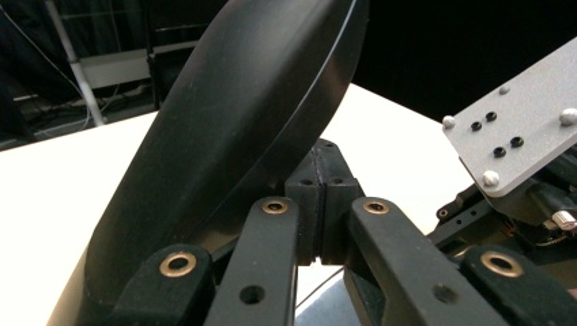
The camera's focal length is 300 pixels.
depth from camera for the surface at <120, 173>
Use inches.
13.5 inches
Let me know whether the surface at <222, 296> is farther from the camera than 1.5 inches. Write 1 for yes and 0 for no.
1
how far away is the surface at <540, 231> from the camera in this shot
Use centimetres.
14.1 centimetres
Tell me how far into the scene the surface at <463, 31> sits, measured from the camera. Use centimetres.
87.2 centimetres
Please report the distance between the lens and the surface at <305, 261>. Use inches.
3.4 inches
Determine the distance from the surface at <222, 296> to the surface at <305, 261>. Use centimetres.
4.1 centimetres
